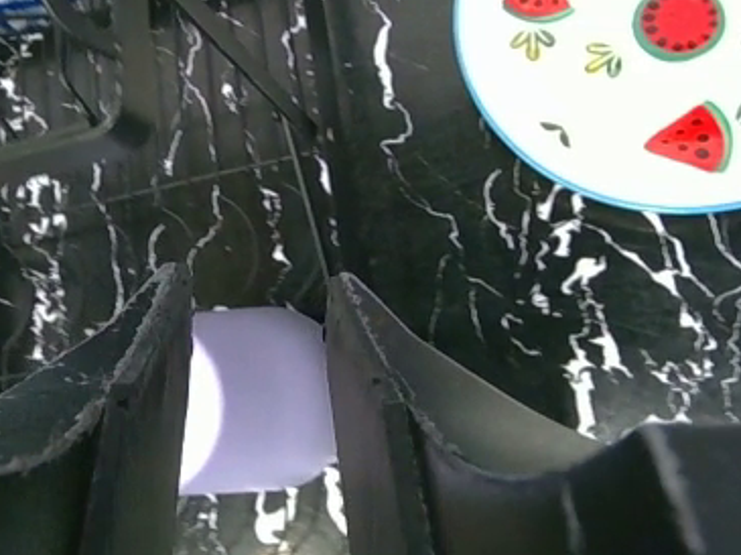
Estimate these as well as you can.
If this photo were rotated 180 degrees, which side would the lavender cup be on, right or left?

right

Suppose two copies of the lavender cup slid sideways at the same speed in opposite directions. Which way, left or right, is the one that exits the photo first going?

left

